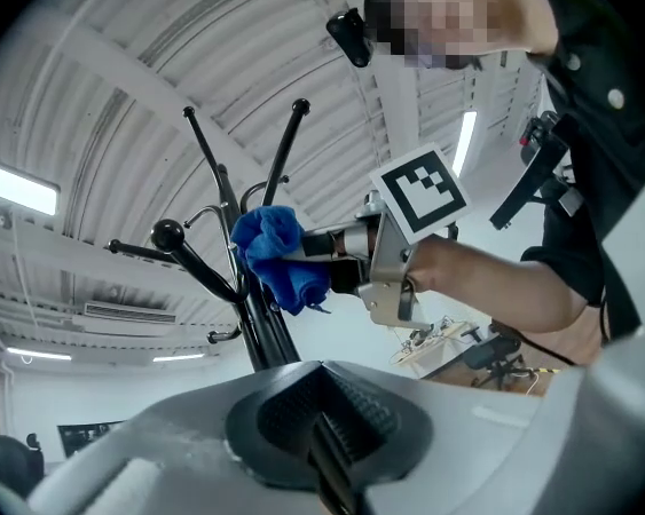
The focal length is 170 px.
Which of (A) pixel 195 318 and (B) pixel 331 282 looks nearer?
(B) pixel 331 282

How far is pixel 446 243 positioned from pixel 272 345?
19.4 centimetres

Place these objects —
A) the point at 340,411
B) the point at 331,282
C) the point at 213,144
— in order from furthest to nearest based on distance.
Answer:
the point at 213,144
the point at 331,282
the point at 340,411

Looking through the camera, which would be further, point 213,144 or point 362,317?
point 362,317

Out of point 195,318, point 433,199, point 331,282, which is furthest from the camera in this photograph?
point 195,318

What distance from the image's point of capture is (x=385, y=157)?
2214mm

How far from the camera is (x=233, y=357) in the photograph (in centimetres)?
367.3

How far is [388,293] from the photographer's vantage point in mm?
154

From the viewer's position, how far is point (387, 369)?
256.8 centimetres

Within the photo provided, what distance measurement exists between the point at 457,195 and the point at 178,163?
184.0 centimetres

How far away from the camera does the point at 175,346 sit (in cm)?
291.6

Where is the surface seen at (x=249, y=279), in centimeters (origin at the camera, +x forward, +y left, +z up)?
(18.7, 8.4, -2.5)

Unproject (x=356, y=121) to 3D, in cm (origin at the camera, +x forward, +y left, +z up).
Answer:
(163.9, -37.7, 149.2)

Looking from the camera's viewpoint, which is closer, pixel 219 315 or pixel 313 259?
pixel 313 259

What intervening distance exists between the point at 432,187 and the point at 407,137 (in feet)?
7.284

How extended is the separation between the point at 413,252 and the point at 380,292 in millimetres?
49

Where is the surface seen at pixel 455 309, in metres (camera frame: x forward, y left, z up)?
(2.388, -2.220, -0.819)

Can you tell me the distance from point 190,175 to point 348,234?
1805 millimetres

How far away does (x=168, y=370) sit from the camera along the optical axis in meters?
2.785

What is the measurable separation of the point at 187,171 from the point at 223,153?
1.561ft

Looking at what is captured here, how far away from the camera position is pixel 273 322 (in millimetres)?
168

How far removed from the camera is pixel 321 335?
317.6 cm

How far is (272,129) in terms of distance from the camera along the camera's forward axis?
4.434 ft
